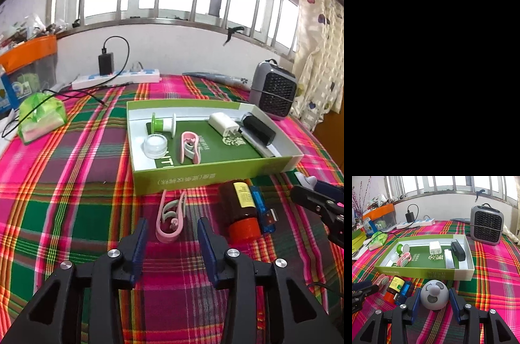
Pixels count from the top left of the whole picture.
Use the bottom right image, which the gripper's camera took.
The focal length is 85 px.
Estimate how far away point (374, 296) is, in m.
0.162
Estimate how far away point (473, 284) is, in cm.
15.9
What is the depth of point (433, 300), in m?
0.101
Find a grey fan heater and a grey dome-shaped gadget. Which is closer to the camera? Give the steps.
Grey fan heater: pixel (487, 225), depth ≈ 20.3 cm
Grey dome-shaped gadget: pixel (434, 296), depth ≈ 10.2 cm
Depths: 10.2 < 20.3
Answer: grey dome-shaped gadget
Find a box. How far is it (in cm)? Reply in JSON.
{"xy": [421, 272], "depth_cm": 16.8}
